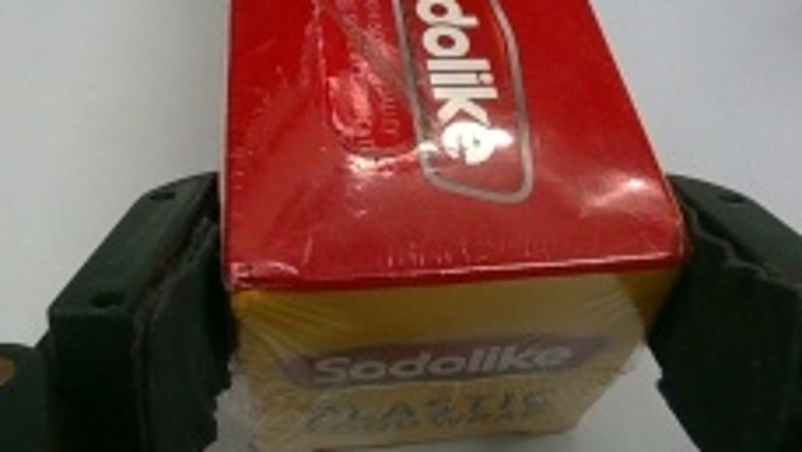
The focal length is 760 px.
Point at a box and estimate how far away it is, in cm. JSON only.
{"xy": [457, 250], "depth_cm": 7.6}
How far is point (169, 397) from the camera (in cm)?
7.3
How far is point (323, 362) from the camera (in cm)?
8.5
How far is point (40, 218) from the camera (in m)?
0.150
